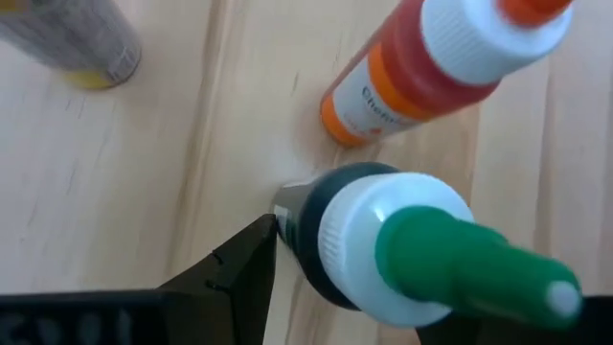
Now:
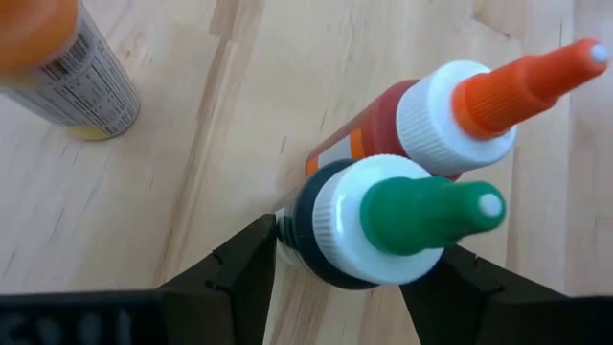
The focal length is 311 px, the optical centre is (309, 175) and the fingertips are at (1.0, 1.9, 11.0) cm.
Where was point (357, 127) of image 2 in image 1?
[377, 42]
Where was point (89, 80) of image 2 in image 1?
[78, 9]
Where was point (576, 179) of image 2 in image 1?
out of view
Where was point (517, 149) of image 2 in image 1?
[552, 65]
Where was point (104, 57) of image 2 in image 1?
out of view
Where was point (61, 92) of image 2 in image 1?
[49, 22]
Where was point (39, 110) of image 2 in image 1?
[29, 46]
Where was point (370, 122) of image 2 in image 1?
[391, 32]
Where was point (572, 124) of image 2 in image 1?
out of view
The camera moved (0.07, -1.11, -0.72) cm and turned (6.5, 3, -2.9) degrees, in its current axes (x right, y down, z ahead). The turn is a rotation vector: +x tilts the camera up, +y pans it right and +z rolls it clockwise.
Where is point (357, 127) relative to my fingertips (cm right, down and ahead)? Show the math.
In image 1: (377, 42)
Lens distortion: small
With the camera's turn undone = (377, 42) rotated by (-6.5, -3, 2.9) degrees = (363, 86)
Shift in y = 86 - 127 = -41 px
Pixels from centre = 86 - 175 = -89 px
Depth = (focal length · move down - pixels from centre · move ahead) / shift = (311 · (-1.11) - (-89) · (-0.72)) / (-41) = (-345.21 - 64.08) / (-41) = -409.29 / (-41) = 10.0 cm
Right of the camera = (x - centre x) · depth / focal length = (357 - 309) · 10.0 / 311 = 1.5 cm
Down from the camera = (y - centre y) · depth / focal length = (127 - 175) · 10.0 / 311 = -1.5 cm
From the fingertips = (right, down, depth) - fingertips = (1.5, -1.5, 10.0) - (1.0, 1.9, 11.0) = (0.5, -3.4, -1.0) cm
Between the fingers? no
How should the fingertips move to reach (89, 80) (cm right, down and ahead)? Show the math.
In image 1: (78, 9)
Lens distortion: small
With the camera's turn undone = (78, 9) rotated by (-6.5, -3, 2.9) degrees = (73, 35)
Shift in y = 35 - 80 = -45 px
Pixels from centre = 35 - 175 = -140 px
Depth = (focal length · move down - pixels from centre · move ahead) / shift = (311 · (-1.11) - (-140) · (-0.72)) / (-45) = (-345.21 - 100.8) / (-45) = -446.01 / (-45) = 9.9 cm
Right of the camera = (x - centre x) · depth / focal length = (89 - 309) · 9.9 / 311 = -7.0 cm
Down from the camera = (y - centre y) · depth / focal length = (80 - 175) · 9.9 / 311 = -3.0 cm
From the fingertips = (right, down, depth) - fingertips = (-7.0, -3.0, 9.9) - (1.0, 1.9, 11.0) = (-8.0, -4.9, -1.1) cm
Between the fingers? no
